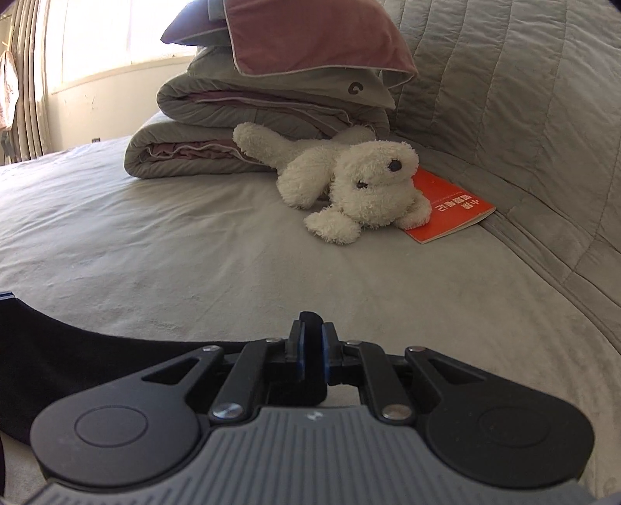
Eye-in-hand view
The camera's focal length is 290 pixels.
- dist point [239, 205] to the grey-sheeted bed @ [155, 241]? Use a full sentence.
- The Euclidean distance from point [239, 205] to the grey-sheeted bed @ [155, 241] measures 14.2cm.
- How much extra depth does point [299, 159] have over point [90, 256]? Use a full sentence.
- Point [299, 159] is farther from the camera than point [90, 256] by 11.4cm.
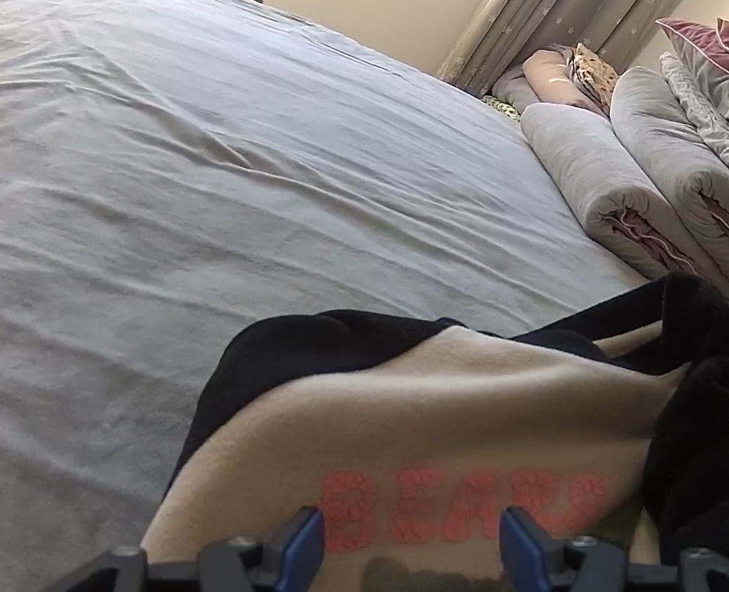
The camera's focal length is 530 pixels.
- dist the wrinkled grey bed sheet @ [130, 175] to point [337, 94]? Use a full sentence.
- The Euclidean distance from the wrinkled grey bed sheet @ [130, 175] to point [337, 94] measures 47.4cm.
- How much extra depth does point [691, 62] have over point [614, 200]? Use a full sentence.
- Point [691, 62] is farther from the camera than point [614, 200] by 14.2cm.
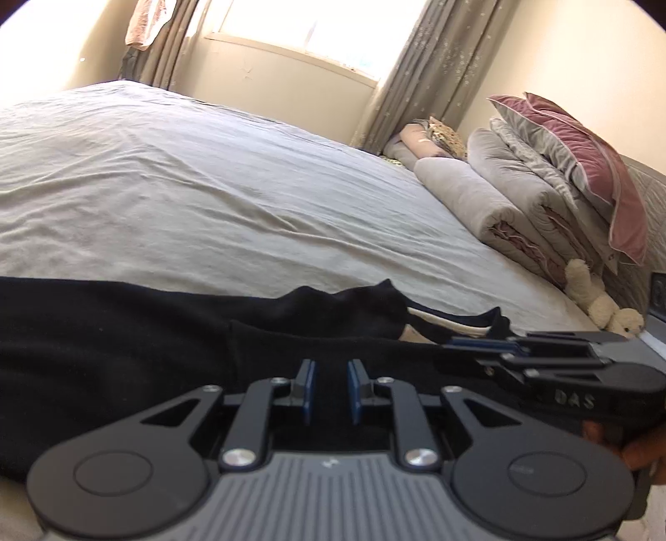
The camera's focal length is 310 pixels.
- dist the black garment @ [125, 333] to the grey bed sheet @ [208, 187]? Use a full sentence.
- The Euclidean distance from the black garment @ [125, 333] to the grey bed sheet @ [208, 187] measures 23.8cm.
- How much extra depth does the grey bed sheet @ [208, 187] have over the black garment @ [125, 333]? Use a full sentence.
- The grey bed sheet @ [208, 187] is farther from the camera than the black garment @ [125, 333] by 18.8cm.
